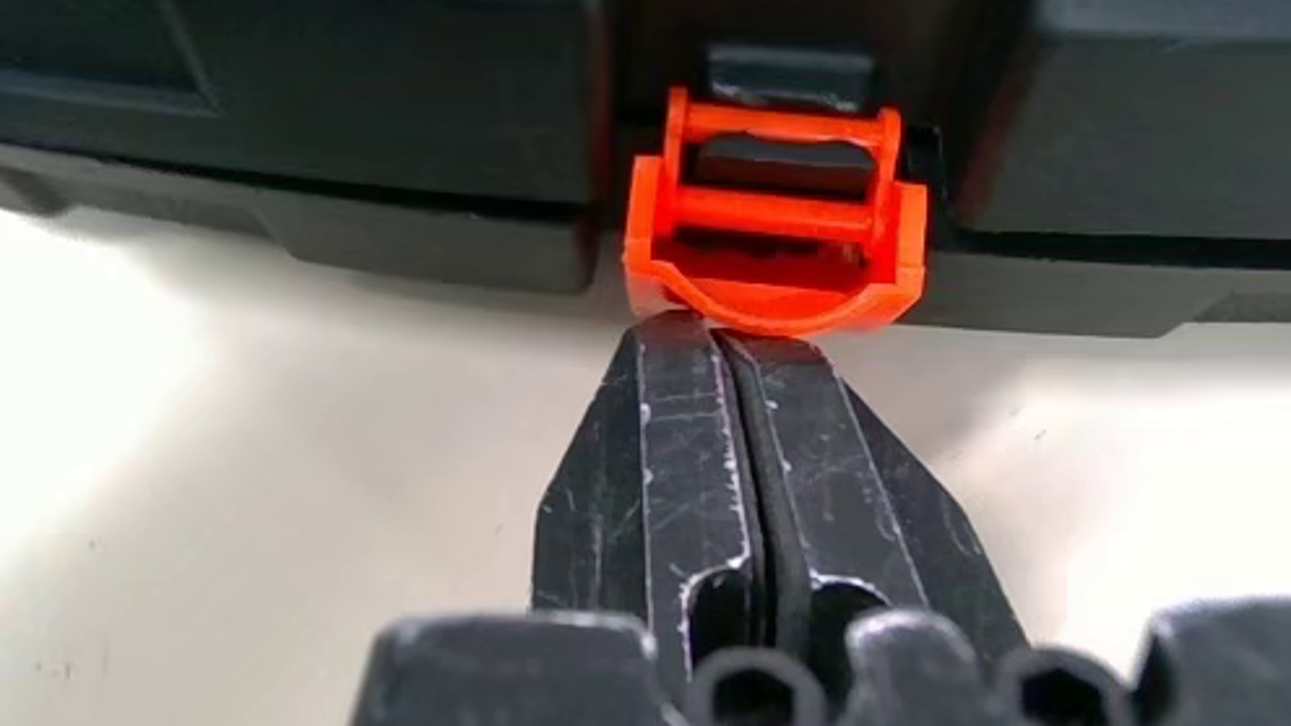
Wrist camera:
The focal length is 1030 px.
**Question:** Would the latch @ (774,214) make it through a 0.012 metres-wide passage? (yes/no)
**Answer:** no

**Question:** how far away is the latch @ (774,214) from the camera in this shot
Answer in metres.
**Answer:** roughly 0.098 metres

